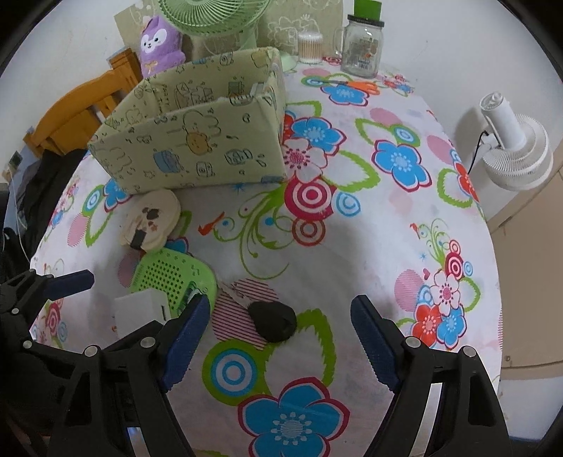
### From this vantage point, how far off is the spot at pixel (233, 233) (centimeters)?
19.4cm

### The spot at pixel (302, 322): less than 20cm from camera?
yes

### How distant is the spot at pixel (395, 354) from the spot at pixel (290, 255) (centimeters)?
12.6cm

